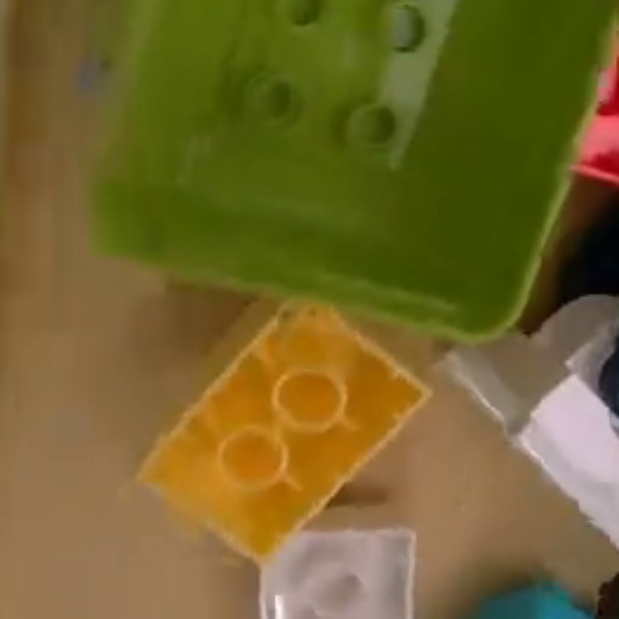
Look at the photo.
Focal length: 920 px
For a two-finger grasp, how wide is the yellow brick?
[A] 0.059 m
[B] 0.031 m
[B]
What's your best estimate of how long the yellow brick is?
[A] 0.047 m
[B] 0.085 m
[A]
